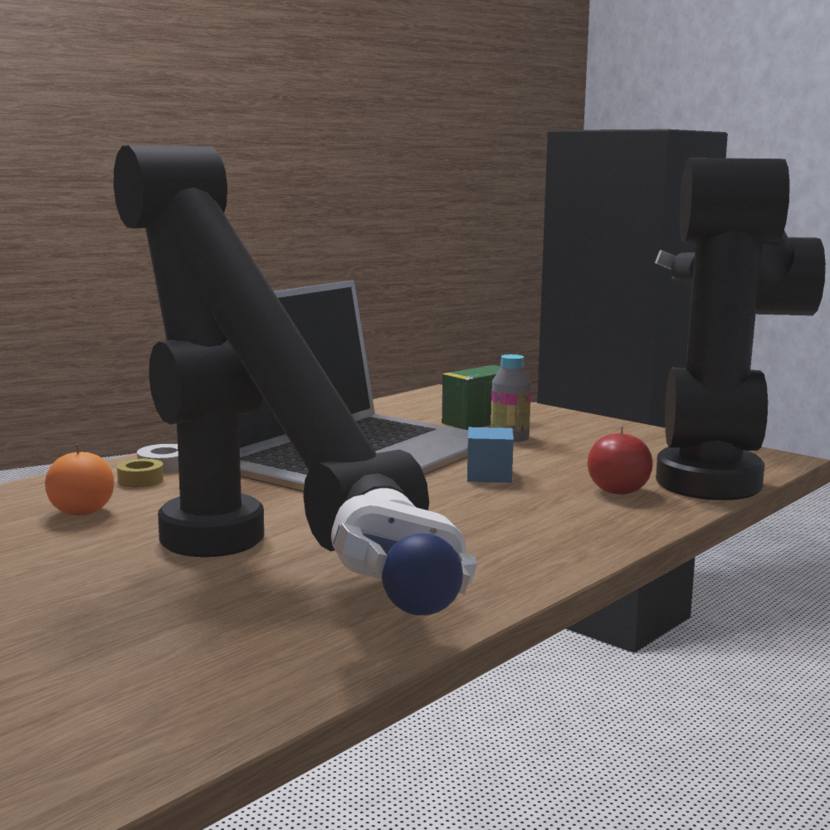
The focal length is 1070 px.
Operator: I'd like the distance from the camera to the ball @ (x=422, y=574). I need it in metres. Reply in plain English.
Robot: The camera is 0.72 m from the ball @ (x=422, y=574).
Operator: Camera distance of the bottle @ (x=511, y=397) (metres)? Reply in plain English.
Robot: It's about 1.40 m away.
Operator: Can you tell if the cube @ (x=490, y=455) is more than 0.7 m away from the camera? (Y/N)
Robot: Y.
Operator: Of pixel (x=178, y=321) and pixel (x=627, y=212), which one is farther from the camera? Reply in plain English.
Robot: Pixel (x=627, y=212), I'd say.
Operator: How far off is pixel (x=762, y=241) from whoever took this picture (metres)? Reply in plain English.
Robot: The camera is 1.15 m from pixel (x=762, y=241).
